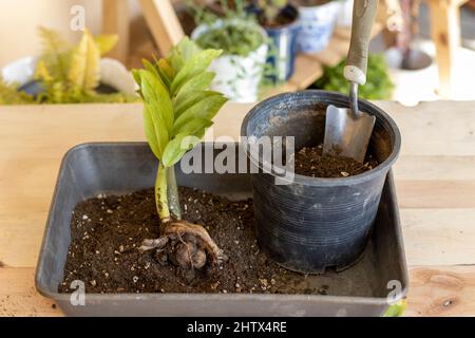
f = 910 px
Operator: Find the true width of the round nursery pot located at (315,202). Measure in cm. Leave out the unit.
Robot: 14.4
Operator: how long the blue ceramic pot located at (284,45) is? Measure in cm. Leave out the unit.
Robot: 15.3
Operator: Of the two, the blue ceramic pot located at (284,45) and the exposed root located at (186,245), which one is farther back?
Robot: blue ceramic pot
